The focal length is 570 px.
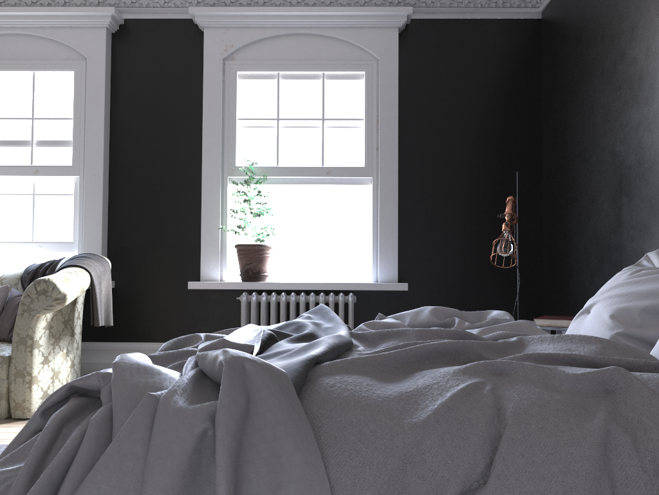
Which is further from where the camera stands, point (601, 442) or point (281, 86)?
point (281, 86)

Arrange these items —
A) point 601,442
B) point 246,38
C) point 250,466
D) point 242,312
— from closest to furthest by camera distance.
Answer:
point 250,466 < point 601,442 < point 242,312 < point 246,38

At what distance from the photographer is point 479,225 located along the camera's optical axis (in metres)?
5.44

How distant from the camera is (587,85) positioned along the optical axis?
14.7 ft

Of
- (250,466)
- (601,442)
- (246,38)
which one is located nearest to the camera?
(250,466)

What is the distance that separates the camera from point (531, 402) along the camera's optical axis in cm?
141

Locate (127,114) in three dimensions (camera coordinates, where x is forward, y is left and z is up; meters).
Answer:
(5.53, 1.96, 1.40)

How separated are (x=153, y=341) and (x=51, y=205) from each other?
1635mm

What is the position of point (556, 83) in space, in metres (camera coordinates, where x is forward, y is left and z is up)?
(5.12, -2.04, 1.57)

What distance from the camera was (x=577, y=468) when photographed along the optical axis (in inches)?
49.5

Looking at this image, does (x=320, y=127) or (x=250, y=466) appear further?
(x=320, y=127)

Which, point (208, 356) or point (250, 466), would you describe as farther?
point (208, 356)

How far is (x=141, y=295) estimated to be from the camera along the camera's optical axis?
5.47m

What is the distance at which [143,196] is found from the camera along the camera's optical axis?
5.50m

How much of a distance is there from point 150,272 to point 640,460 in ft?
15.9

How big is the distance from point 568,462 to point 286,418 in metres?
0.63

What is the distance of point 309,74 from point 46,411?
452 cm

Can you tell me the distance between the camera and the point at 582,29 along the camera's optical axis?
15.0 ft

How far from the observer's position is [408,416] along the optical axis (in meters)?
1.37

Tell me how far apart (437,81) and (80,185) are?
11.6ft

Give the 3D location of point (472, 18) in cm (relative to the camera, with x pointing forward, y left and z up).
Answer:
(551, -138, 232)

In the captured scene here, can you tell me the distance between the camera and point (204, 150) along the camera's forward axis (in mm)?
5366

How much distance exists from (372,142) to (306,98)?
76cm
